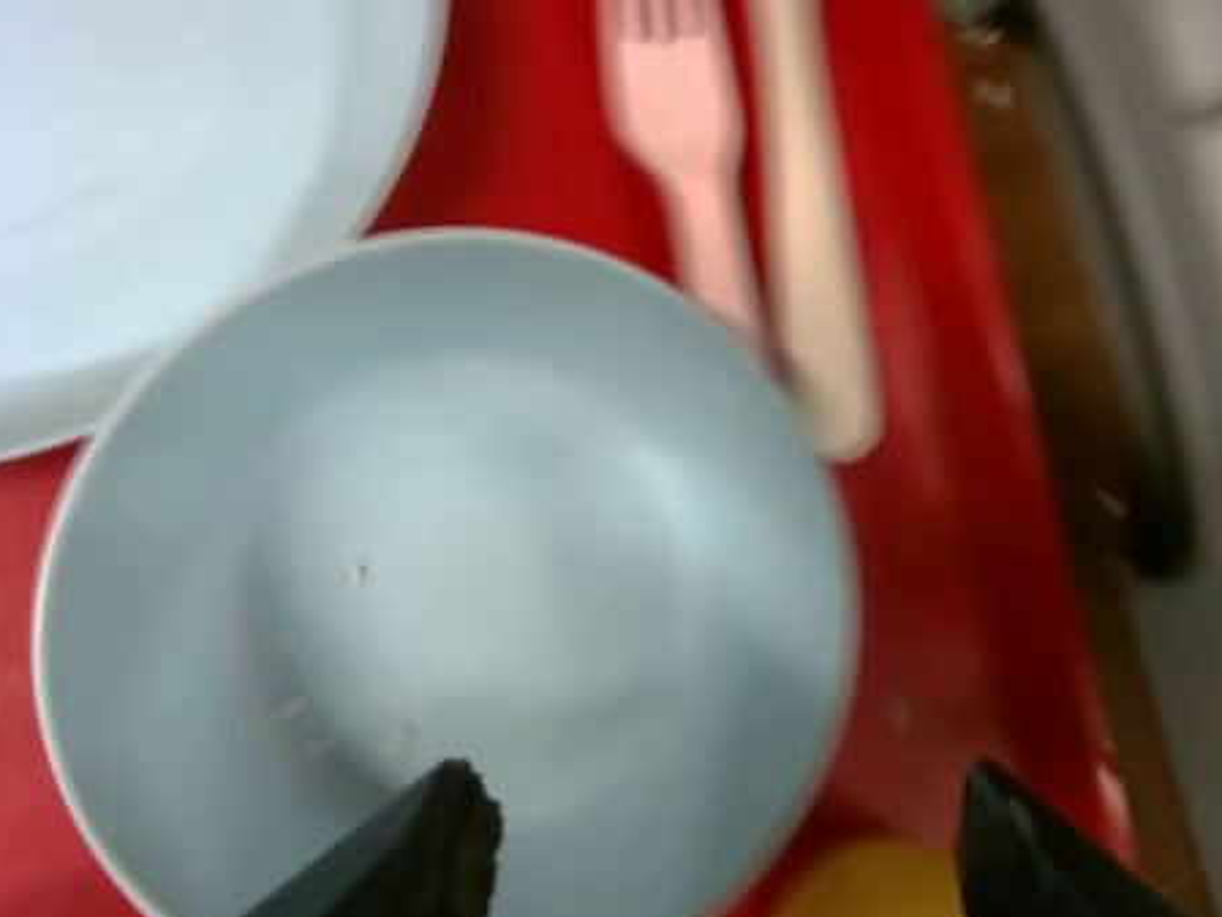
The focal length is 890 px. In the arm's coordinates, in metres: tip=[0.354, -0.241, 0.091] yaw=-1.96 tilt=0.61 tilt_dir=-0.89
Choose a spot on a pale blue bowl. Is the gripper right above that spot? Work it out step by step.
Pale blue bowl: pixel (442, 572)
Where the gripper would land: (582, 683)
Gap right in the picture ~ -0.028 m
Gap up in the picture ~ 0.023 m
Picture right, in the arm's axes = (cos(yaw), sin(yaw)) = (cos(-1.96), sin(-1.96)) = (-0.379, -0.925)
Picture up, in the arm's axes = (-sin(yaw), cos(yaw)) = (0.925, -0.379)
Move = gap right * picture right + gap up * picture up = -0.028 * (-0.379, -0.925) + 0.023 * (0.925, -0.379) = (0.032, 0.017) m
Target = tip + move = (0.354, -0.241) + (0.032, 0.017) = (0.386, -0.224) m
Distance to move = sqrt(0.032**2 + 0.017**2) = 0.036 m
Lined up (within 0.02 m)? 0.036 >= 0.02, so no
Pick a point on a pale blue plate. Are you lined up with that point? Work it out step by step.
Pale blue plate: pixel (102, 191)
Where the gripper would land: (582, 683)
Gap right in the picture ~ -0.089 m
Gap up in the picture ~ 0.090 m
Picture right, in the arm's axes = (cos(yaw), sin(yaw)) = (cos(-1.96), sin(-1.96)) = (-0.379, -0.925)
Picture up, in the arm's axes = (-sin(yaw), cos(yaw)) = (0.925, -0.379)
Move = gap right * picture right + gap up * picture up = -0.089 * (-0.379, -0.925) + 0.090 * (0.925, -0.379) = (0.117, 0.048) m
Target = tip + move = (0.354, -0.241) + (0.117, 0.048) = (0.471, -0.193) m
Distance to move = sqrt(0.117**2 + 0.048**2) = 0.126 m
Lined up (within 0.02 m)? 0.126 >= 0.02, so no
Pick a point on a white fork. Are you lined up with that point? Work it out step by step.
White fork: pixel (687, 164)
Where the gripper would land: (582, 683)
Gap right in the picture ~ 0.019 m
Gap up in the picture ~ 0.110 m
Picture right, in the arm's axes = (cos(yaw), sin(yaw)) = (cos(-1.96), sin(-1.96)) = (-0.379, -0.925)
Picture up, in the arm's axes = (-sin(yaw), cos(yaw)) = (0.925, -0.379)
Move = gap right * picture right + gap up * picture up = 0.019 * (-0.379, -0.925) + 0.110 * (0.925, -0.379) = (0.095, -0.059) m
Target = tip + move = (0.354, -0.241) + (0.095, -0.059) = (0.449, -0.300) m
Distance to move = sqrt(0.095**2 + (-0.059)**2) = 0.112 m
Lined up (within 0.02 m)? 0.112 >= 0.02, so no
